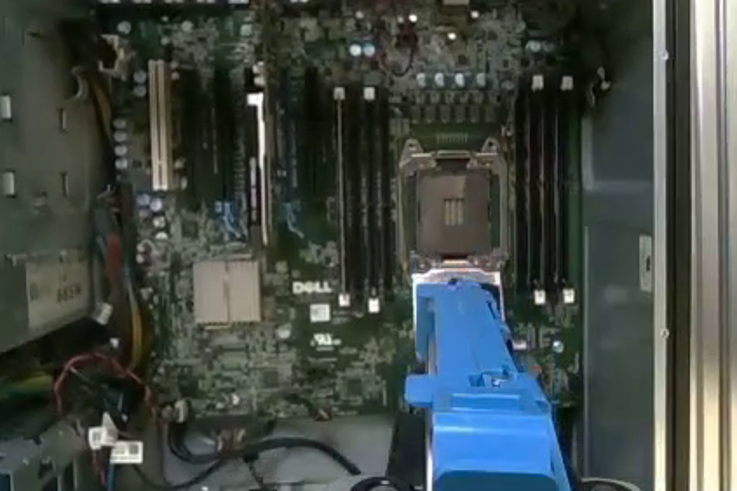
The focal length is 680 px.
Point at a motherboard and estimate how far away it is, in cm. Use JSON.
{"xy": [321, 161], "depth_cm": 47.0}
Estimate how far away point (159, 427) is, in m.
0.47
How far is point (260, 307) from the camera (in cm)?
47.4
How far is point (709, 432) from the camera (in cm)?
53.4
